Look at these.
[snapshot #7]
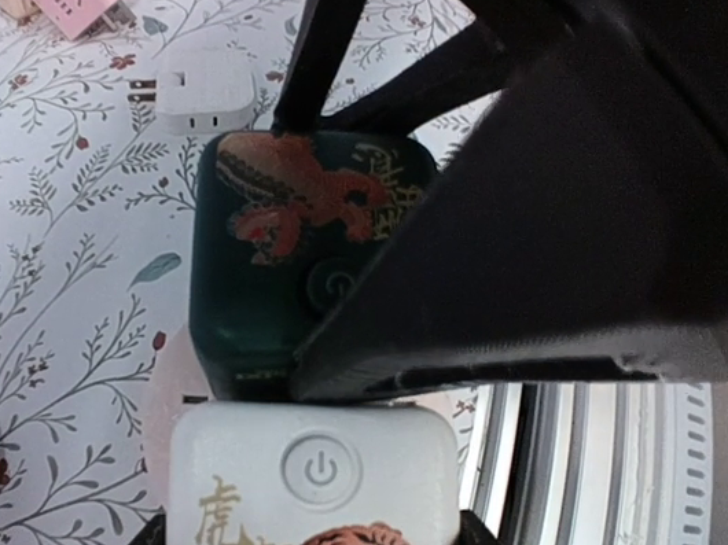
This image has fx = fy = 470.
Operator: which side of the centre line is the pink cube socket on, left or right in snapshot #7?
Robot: left
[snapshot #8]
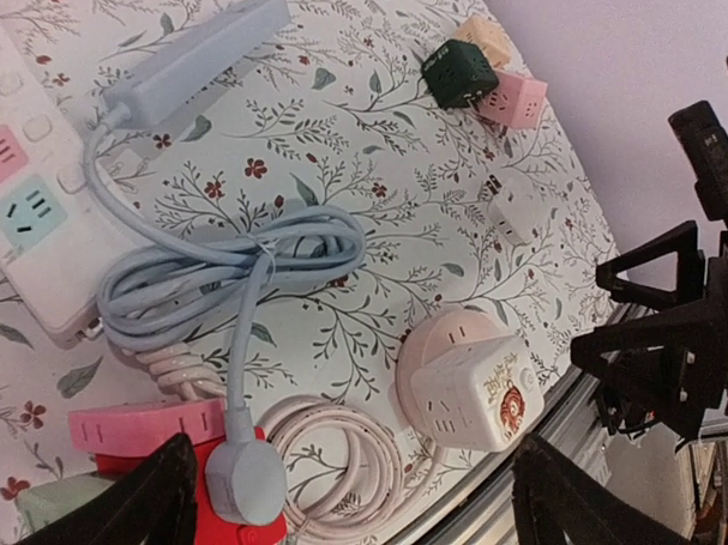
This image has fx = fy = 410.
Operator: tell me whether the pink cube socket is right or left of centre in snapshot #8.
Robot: right
